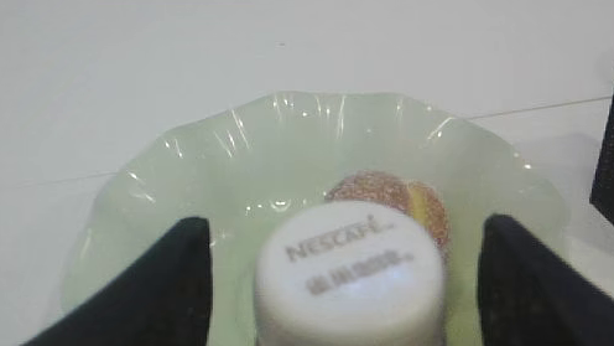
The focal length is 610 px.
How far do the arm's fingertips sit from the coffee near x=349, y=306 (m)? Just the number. 0.030
